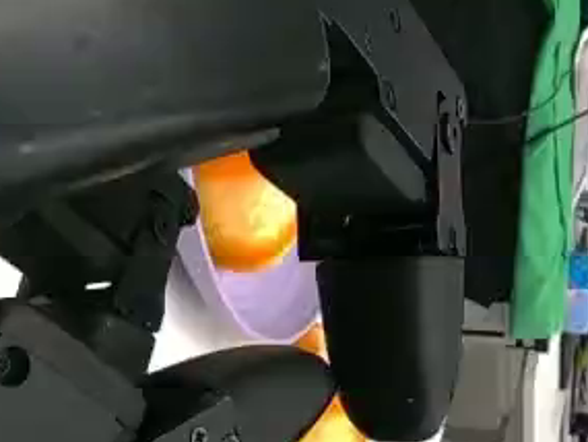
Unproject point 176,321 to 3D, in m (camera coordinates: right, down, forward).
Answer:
(-0.050, 0.043, 0.350)

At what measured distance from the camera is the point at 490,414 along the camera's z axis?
1352 millimetres

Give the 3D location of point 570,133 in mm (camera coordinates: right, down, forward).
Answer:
(356, -112, 1049)

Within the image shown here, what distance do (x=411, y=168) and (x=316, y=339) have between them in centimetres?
31.8

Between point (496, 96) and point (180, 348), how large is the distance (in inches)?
26.39

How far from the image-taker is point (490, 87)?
0.93 metres

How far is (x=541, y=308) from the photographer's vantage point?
105.1cm

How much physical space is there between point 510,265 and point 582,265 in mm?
451

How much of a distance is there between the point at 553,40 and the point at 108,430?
88.7 centimetres

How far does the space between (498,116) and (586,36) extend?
0.30 meters

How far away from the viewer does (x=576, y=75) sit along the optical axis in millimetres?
1122

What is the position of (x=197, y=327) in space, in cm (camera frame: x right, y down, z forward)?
(-4.3, 4.8, 36.5)

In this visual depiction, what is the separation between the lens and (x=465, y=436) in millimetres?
1395

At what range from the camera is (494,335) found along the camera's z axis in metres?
1.12

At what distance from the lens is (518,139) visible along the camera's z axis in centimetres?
95.3

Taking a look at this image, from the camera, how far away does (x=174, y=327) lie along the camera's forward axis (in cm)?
34.8

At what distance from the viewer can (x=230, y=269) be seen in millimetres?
355
